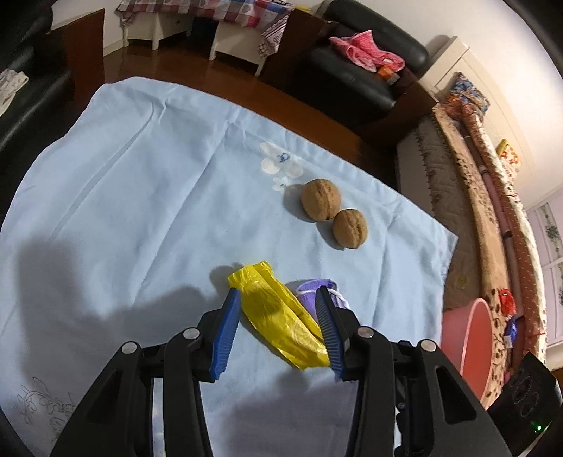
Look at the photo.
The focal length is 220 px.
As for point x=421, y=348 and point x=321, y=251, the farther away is point x=321, y=251.
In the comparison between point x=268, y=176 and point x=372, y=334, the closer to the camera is point x=372, y=334.
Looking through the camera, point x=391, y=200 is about 24.4 cm away.
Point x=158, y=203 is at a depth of 15.5 cm.
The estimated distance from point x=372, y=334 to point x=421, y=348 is 2.2 cm.
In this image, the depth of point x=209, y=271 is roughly 15.4 cm.
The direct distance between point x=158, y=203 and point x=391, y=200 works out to 25.5 cm.
